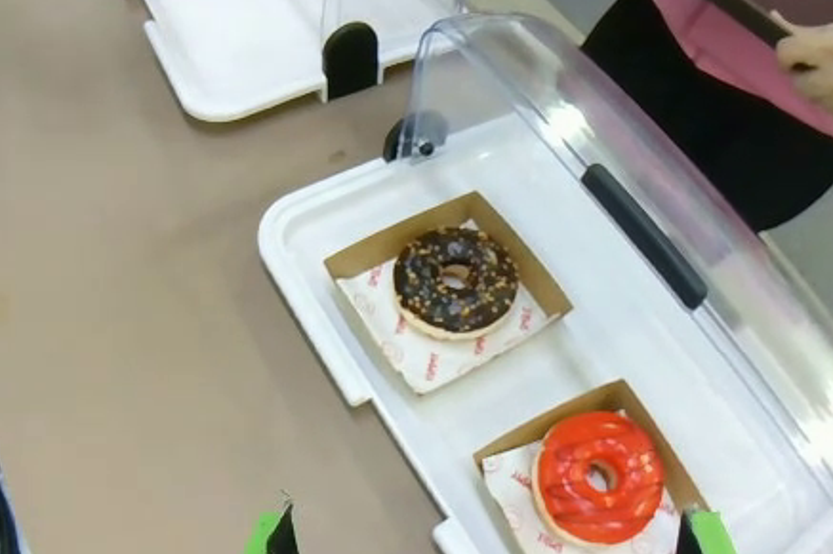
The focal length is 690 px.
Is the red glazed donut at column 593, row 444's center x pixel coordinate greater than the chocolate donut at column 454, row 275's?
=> yes
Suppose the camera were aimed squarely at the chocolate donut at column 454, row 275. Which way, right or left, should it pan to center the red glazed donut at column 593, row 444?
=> right
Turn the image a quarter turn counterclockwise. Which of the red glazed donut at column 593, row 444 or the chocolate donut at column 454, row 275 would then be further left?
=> the chocolate donut
